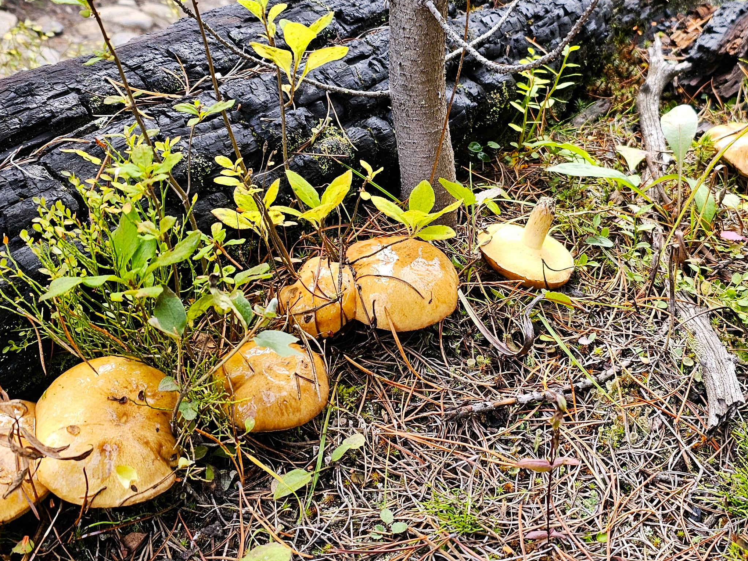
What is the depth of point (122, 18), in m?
1.62
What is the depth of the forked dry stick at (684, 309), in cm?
73.6
